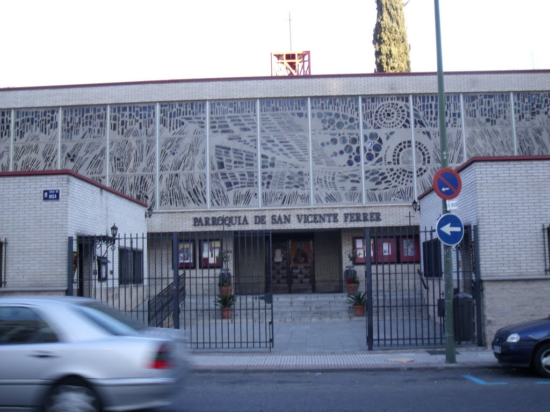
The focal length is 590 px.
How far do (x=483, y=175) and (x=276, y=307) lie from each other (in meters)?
9.37

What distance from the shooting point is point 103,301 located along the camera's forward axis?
15.3 m

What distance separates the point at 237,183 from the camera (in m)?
23.9

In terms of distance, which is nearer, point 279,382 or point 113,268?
point 279,382

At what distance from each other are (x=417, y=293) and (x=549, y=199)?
9309 millimetres

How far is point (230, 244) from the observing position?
24.1 m

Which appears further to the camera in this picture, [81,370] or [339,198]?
[339,198]

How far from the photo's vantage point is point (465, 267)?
14.7 meters

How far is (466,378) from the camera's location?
10.2 meters

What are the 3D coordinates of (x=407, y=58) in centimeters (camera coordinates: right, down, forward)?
(689, -764, 3053)

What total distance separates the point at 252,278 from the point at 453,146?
13.5 m

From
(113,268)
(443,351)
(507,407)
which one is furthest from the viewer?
(113,268)

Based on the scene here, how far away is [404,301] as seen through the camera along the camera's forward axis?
20.5 metres

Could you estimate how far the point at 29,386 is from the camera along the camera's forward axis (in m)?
6.23

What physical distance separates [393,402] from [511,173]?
6.85 m

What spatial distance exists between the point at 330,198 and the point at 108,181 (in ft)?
29.9

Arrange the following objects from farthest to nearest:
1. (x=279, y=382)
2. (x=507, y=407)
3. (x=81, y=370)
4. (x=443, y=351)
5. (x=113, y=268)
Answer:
1. (x=113, y=268)
2. (x=443, y=351)
3. (x=279, y=382)
4. (x=507, y=407)
5. (x=81, y=370)

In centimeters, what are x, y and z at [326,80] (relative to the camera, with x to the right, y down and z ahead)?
(211, -511, 2400)

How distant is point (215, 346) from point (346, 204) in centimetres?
1092

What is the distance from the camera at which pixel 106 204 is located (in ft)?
54.2

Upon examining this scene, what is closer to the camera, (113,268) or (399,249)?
(113,268)

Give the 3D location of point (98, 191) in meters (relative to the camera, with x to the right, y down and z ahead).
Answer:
(-4.75, -0.40, 15.84)

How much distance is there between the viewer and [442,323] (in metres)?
13.8
